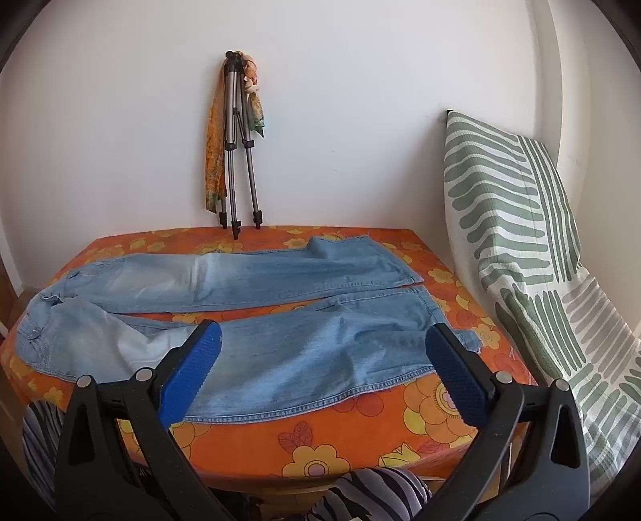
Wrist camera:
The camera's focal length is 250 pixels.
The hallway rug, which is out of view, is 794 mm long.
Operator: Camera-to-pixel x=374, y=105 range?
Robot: 0.584 m
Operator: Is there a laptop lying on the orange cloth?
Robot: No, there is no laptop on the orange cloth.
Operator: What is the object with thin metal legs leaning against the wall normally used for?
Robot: Holding a camera steady
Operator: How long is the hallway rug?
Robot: 794 mm
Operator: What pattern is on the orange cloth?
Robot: Flowers
